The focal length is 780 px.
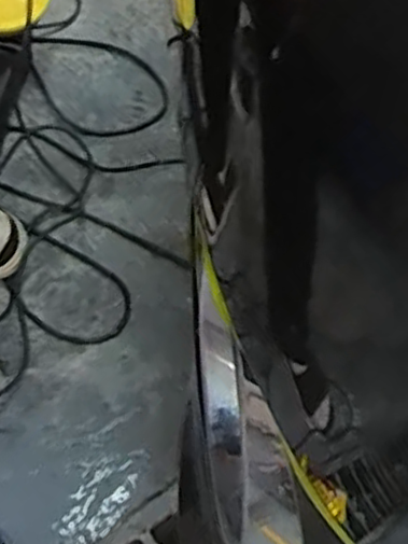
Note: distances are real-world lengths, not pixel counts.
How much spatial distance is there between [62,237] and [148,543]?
18.00 inches

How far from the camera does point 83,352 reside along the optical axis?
105.9 cm

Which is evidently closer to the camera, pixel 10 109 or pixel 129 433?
pixel 129 433

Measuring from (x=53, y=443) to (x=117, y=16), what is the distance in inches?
30.38

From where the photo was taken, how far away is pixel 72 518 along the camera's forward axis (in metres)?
0.953

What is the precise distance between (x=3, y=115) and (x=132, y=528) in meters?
0.637

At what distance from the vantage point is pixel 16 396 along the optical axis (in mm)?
1011

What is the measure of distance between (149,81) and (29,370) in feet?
1.782

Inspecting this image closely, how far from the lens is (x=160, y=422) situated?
1.030 meters

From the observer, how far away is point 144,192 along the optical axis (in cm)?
124.6

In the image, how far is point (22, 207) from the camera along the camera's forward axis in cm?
116.1

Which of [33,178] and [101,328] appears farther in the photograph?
[33,178]

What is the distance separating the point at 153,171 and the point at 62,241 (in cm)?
21.9

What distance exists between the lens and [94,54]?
1329 millimetres

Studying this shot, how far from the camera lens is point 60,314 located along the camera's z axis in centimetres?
108.4

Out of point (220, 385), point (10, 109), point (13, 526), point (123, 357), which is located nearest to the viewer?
point (220, 385)

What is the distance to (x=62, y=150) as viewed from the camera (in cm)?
122.9

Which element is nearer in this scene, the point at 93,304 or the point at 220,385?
the point at 220,385

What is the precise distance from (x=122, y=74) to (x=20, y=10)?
0.211m

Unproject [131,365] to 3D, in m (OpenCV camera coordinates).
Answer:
(-0.098, 0.127, 1.057)

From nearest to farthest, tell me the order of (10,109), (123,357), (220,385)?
(220,385) < (123,357) < (10,109)

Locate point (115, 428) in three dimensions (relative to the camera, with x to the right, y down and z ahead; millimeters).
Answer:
(-115, 203, 1016)

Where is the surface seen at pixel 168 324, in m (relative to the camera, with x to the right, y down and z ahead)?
(-0.053, 0.079, 1.165)
